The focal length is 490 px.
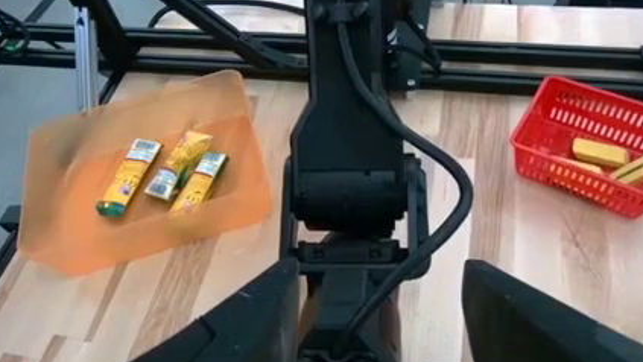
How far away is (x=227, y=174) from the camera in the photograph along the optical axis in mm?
580

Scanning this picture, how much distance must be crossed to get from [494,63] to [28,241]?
58.3 cm

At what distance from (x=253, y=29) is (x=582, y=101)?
1.495ft

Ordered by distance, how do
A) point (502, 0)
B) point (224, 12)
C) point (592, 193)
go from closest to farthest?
1. point (592, 193)
2. point (224, 12)
3. point (502, 0)

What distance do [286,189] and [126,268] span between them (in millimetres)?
310

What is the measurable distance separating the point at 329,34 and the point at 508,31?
1.655 feet

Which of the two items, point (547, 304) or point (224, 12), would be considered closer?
point (547, 304)

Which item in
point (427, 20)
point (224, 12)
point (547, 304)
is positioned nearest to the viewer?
point (547, 304)

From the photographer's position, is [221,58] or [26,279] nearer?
[26,279]

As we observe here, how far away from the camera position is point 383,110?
0.272 m

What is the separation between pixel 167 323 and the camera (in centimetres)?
49.0

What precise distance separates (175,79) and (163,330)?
360mm

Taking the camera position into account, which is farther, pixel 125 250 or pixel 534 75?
pixel 534 75

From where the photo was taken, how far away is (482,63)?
650mm

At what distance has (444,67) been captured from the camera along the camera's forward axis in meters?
0.654

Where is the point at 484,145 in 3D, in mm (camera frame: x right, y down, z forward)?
(191, -42, 577)

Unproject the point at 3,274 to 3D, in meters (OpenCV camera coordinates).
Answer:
(-0.350, 0.103, 0.549)

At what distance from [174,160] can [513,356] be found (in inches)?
21.61

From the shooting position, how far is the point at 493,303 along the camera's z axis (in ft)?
0.284

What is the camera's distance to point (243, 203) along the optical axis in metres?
0.515

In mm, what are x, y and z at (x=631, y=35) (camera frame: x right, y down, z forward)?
(405, -189, 636)

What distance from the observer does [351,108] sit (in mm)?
276

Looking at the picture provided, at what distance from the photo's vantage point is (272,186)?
574 millimetres
